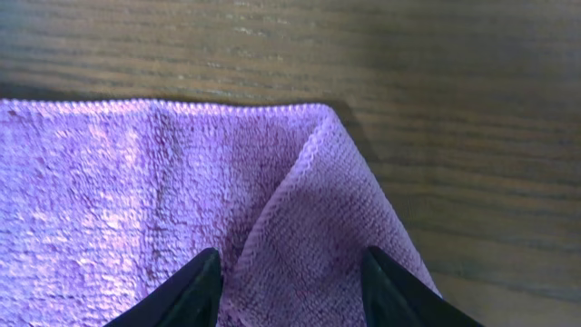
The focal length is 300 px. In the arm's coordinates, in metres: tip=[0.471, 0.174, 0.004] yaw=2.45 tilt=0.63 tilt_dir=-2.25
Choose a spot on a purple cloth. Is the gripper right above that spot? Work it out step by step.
Purple cloth: at (143, 181)
Where the gripper would land: (287, 269)
Offset right in the picture ≈ -0.055 m
Offset up in the picture ≈ 0.030 m
Picture right, in the arm's axes = (cos(yaw), sin(yaw)) = (cos(2.45), sin(2.45)) = (-0.770, 0.638)
Picture up, in the arm's axes = (-sin(yaw), cos(yaw)) = (-0.638, -0.770)
Move = offset right × picture right + offset up × picture up = -0.055 × (-0.770, 0.638) + 0.030 × (-0.638, -0.770) = (0.023, -0.058) m
Target = tip + move = (0.471, 0.174) + (0.023, -0.058) = (0.494, 0.116) m
Distance to move = √(0.023² + (-0.058)²) = 0.062 m
Lined up (within 0.02 m)? 0.062 ≥ 0.02, so no
